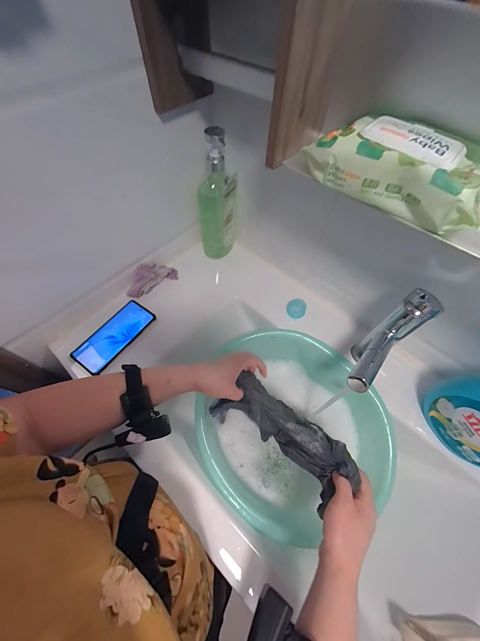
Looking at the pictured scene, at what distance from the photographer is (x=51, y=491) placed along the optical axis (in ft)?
0.765

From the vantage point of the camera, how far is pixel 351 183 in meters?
0.263

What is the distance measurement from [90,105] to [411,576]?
2.869ft

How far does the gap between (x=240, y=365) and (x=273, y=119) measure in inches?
13.06

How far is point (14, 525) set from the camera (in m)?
0.175

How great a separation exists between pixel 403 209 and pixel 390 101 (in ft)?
0.564

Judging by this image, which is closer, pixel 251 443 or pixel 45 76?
pixel 45 76

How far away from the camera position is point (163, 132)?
45.1 centimetres

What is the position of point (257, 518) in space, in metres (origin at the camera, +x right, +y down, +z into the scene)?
(0.028, 0.325, 0.396)

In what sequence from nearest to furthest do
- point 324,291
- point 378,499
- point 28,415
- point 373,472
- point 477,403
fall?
point 28,415 → point 477,403 → point 378,499 → point 373,472 → point 324,291

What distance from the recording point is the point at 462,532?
407 mm

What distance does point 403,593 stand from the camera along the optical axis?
385mm

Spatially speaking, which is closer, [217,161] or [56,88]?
[56,88]

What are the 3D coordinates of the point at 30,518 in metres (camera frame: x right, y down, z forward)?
(-0.160, 0.151, 0.184)

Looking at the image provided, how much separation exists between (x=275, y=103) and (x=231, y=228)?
0.353 metres

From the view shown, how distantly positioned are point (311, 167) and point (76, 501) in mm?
444

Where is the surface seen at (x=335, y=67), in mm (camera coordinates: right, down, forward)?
(114, -299, 285)

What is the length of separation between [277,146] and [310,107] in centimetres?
6.3

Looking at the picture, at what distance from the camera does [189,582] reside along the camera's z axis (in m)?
0.261

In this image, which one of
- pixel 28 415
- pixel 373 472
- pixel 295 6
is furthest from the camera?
pixel 373 472

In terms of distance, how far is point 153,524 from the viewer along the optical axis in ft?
0.920

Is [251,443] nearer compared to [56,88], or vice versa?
[56,88]

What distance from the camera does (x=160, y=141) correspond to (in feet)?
1.507
